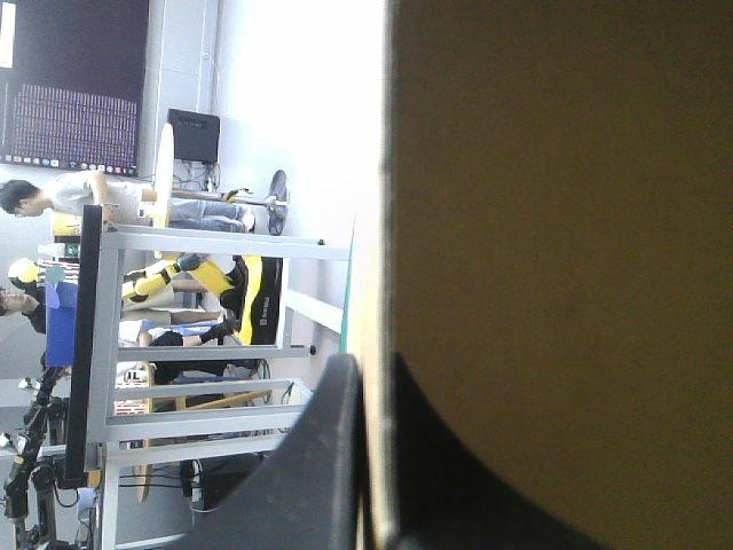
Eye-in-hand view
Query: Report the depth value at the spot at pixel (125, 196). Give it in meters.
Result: approximately 3.435 meters
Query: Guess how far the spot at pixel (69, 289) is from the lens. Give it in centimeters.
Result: approximately 163.5 centimeters
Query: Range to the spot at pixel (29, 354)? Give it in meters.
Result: approximately 4.278 meters
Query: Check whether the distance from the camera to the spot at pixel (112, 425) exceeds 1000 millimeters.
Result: yes
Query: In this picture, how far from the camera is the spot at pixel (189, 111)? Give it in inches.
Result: approximately 206.5 inches
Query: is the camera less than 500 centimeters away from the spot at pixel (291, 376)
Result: yes
